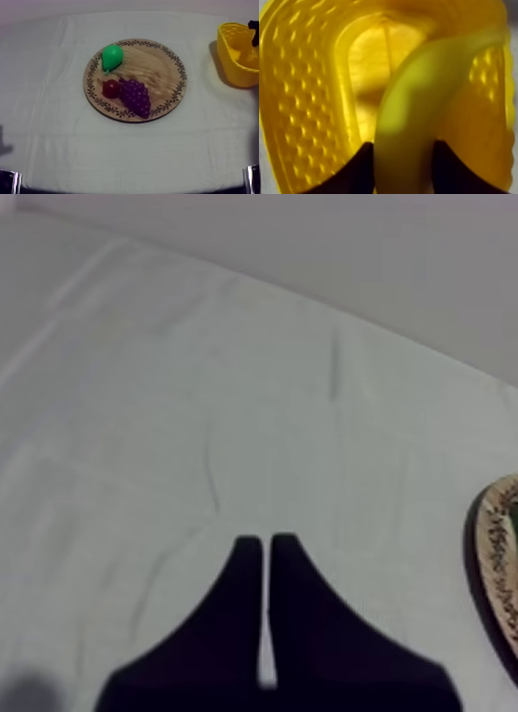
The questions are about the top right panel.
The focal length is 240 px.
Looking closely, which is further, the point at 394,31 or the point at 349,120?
the point at 349,120

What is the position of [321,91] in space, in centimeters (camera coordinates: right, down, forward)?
(-6.8, -0.6, 23.6)

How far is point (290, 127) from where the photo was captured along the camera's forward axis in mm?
194

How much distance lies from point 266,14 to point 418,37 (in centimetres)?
14.4

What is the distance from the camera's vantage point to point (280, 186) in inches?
6.69

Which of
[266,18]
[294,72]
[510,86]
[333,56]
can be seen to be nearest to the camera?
[510,86]

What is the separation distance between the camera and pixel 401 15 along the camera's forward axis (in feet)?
0.752

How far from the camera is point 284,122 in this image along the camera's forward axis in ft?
0.618

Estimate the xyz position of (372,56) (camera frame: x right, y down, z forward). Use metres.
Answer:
(-0.017, -0.042, 0.244)

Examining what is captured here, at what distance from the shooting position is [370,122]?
10.01 inches

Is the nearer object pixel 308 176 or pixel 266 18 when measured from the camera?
pixel 266 18

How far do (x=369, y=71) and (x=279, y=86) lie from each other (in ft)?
0.319

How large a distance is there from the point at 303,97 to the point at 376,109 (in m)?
0.079

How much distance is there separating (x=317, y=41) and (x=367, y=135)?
0.367ft

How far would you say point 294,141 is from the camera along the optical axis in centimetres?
19.6

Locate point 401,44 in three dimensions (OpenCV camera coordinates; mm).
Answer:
(13, -53, 237)

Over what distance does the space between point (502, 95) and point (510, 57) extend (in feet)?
0.081

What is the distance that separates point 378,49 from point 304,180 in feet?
0.482

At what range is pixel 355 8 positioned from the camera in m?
0.224

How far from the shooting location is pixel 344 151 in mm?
254

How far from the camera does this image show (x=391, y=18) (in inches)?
9.18

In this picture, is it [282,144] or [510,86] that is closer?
[510,86]

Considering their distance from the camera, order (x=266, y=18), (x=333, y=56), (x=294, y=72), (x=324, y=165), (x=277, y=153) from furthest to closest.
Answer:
(x=333, y=56) → (x=324, y=165) → (x=294, y=72) → (x=277, y=153) → (x=266, y=18)
